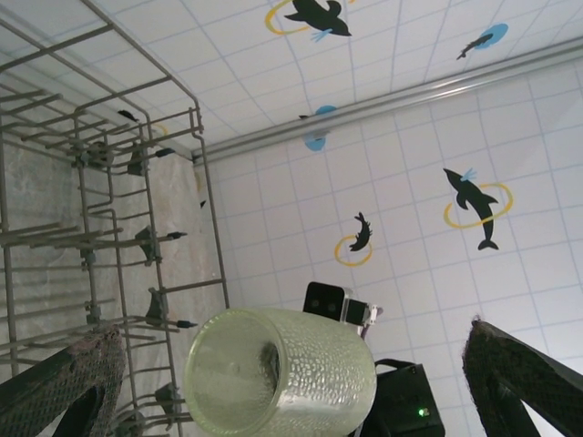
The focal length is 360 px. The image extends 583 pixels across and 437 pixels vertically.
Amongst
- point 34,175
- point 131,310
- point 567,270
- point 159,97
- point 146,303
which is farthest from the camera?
point 567,270

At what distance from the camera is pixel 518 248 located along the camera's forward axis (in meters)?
0.703

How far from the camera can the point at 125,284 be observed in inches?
18.90

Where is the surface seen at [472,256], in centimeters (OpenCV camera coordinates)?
(36.9, 7.3, 72.0)

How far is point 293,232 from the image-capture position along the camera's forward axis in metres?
0.800

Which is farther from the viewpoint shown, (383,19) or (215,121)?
(215,121)

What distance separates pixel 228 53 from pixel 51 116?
240mm

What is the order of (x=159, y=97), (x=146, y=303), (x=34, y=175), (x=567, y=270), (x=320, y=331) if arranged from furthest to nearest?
(x=567, y=270)
(x=159, y=97)
(x=146, y=303)
(x=34, y=175)
(x=320, y=331)

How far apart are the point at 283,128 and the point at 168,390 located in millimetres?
565

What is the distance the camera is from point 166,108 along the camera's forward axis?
617 mm

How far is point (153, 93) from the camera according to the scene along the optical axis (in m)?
0.559

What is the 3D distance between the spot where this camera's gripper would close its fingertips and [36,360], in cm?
34.0

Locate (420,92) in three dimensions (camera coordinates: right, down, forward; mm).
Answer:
(268, -264, 733)

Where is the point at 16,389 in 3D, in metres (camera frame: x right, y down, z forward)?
(-0.048, 0.030, 0.062)

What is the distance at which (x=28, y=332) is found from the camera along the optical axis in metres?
0.336

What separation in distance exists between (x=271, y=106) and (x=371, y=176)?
0.847 ft

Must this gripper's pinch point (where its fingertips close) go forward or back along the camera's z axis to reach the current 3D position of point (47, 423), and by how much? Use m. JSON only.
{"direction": "back", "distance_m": 0.028}

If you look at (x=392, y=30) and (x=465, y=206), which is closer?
(x=392, y=30)

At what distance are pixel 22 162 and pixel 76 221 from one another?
8.6cm

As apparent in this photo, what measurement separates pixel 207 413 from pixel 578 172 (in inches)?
32.14

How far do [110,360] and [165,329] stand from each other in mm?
352

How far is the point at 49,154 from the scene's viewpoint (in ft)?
1.322

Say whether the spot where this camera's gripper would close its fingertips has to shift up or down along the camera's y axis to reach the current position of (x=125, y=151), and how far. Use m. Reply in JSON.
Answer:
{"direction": "up", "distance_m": 0.114}

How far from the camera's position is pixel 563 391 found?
0.204ft

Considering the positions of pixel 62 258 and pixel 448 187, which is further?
pixel 448 187

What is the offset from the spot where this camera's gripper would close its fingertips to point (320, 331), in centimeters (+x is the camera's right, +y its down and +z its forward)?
(1.5, 2.8, 9.9)

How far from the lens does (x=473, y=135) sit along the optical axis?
73.1 cm
